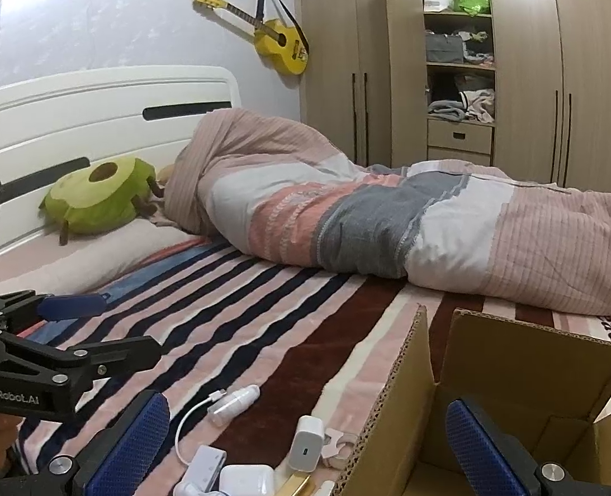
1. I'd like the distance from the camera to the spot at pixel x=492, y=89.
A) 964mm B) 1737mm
B
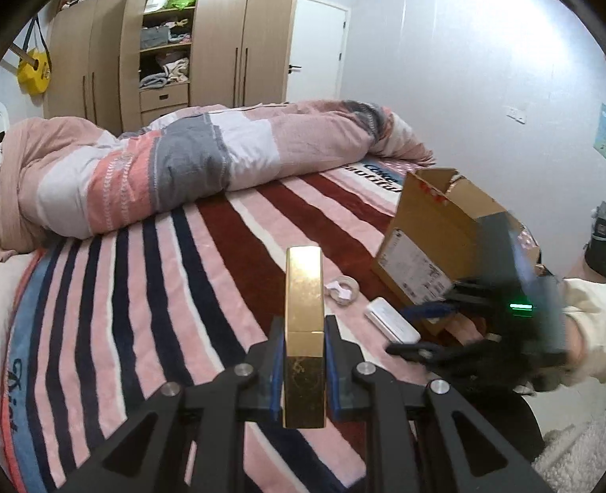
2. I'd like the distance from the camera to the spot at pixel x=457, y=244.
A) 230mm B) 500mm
A
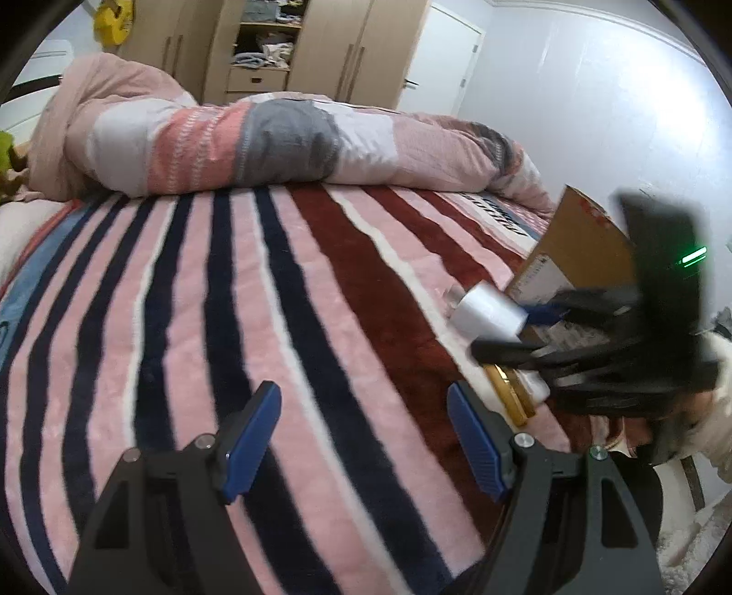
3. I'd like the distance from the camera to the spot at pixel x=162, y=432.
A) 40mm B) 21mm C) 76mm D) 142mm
D
